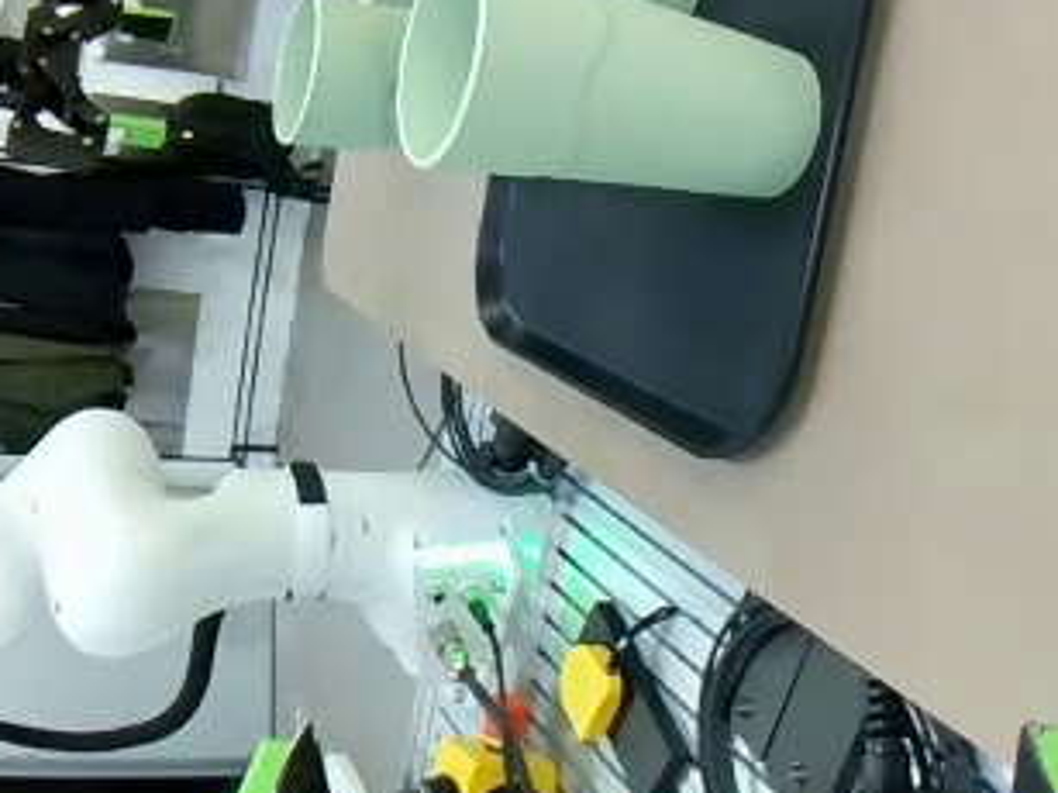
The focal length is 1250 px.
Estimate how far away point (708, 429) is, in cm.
56.6
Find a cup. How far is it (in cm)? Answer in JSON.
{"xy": [546, 74], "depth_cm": 43.5}
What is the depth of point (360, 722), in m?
3.845
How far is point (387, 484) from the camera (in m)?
1.027
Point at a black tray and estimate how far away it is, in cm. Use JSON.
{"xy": [670, 305], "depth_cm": 60.5}
